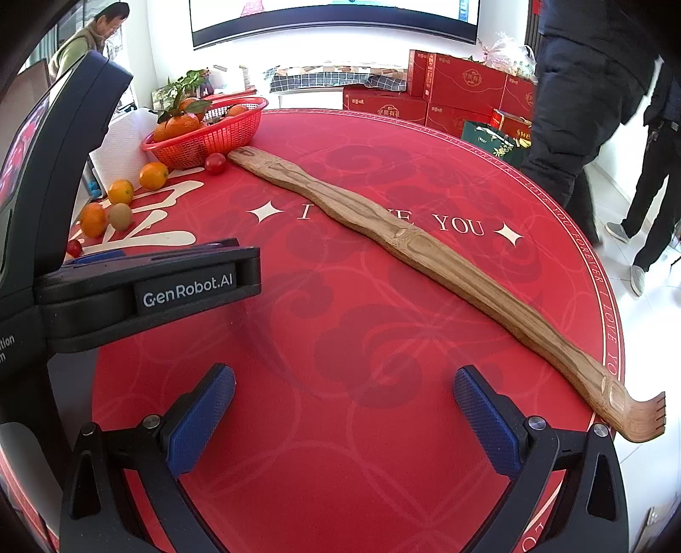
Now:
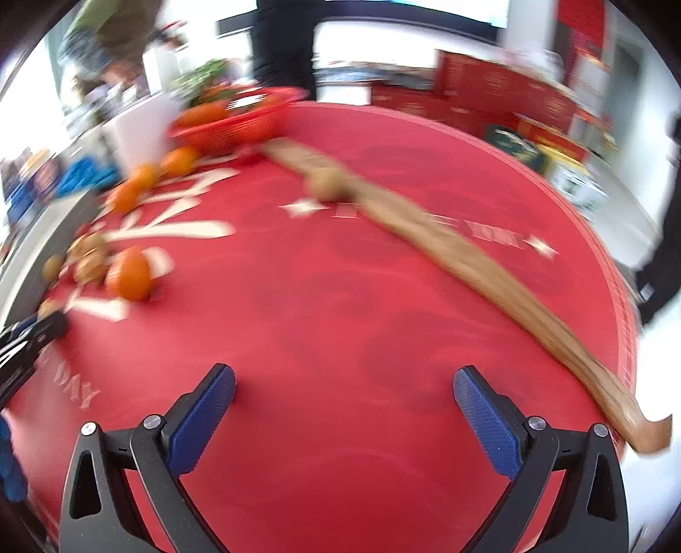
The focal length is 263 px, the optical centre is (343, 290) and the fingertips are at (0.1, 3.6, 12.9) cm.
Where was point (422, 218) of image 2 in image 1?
[382, 214]
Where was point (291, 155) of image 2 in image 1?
[258, 161]
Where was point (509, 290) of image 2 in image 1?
[474, 279]
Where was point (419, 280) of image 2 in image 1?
[375, 274]
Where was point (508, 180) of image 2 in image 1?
[480, 172]
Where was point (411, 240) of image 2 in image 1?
[372, 236]
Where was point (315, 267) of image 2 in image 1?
[276, 268]
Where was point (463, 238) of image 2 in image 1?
[423, 231]
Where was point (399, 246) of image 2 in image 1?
[359, 243]
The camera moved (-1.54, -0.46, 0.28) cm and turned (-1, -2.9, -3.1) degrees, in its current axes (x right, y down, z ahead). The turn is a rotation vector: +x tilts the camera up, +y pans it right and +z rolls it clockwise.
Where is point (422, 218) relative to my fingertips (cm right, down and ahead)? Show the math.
In image 1: (382, 214)
Lens distortion: too large to triangulate
Depth by eye ≈ 16.8 cm
Right of the camera ≈ 5.4 cm
Down from the camera ≈ -4.9 cm
Offset = (right, down, depth) - fingertips = (5.4, -4.9, 16.8) - (0.1, 3.6, 12.9) = (5.3, -8.5, 3.9) cm
Between the fingers? no
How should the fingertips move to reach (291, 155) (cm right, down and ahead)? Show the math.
In image 1: (258, 161)
Lens distortion: too large to triangulate
Depth by eye ≈ 22.4 cm
Right of the camera ≈ -4.9 cm
Down from the camera ≈ -13.0 cm
Offset = (right, down, depth) - fingertips = (-4.9, -13.0, 22.4) - (0.1, 3.6, 12.9) = (-5.0, -16.6, 9.5) cm
Between the fingers? no
